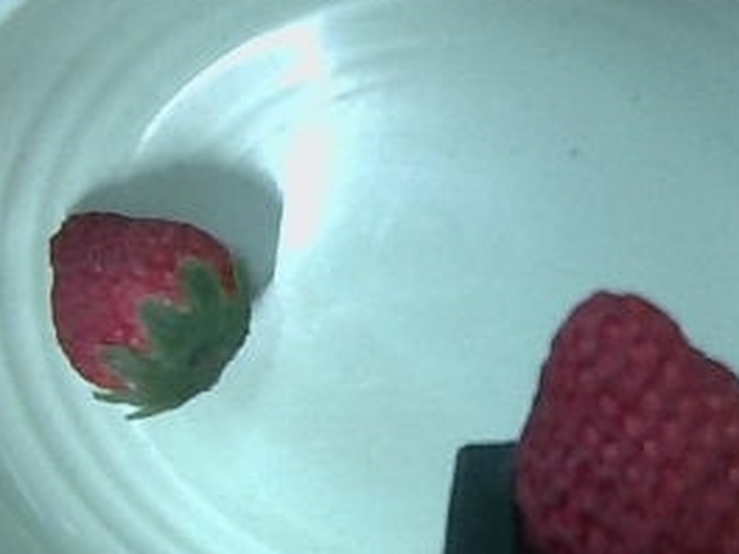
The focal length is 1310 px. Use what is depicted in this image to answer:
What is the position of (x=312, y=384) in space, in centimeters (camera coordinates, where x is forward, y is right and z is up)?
(24.4, -1.0, -1.9)

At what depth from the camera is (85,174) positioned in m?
0.220

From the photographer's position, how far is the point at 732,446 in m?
0.127

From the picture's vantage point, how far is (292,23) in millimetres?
201

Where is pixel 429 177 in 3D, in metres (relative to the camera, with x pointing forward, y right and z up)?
(0.217, 0.010, 0.016)

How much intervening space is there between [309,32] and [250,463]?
0.297ft

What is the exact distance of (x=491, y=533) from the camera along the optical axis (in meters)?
0.132

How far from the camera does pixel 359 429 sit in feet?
0.814

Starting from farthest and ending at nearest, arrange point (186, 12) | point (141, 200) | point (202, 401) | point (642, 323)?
point (202, 401), point (141, 200), point (186, 12), point (642, 323)

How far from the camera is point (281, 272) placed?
231 millimetres

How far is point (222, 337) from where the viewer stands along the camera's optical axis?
0.220 m

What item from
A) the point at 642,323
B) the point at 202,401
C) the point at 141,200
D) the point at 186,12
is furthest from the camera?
the point at 202,401

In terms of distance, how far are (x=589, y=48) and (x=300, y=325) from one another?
7.4cm

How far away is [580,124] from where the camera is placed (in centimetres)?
20.8

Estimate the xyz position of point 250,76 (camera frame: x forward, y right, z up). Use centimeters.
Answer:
(20.9, -1.8, 3.1)

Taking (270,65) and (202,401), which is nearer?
(270,65)

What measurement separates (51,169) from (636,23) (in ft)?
0.315

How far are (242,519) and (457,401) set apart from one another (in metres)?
0.051

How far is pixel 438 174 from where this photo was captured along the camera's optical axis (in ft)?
0.712

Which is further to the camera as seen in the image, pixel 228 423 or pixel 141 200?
pixel 228 423

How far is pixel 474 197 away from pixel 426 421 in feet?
0.159

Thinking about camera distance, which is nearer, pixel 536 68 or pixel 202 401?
pixel 536 68
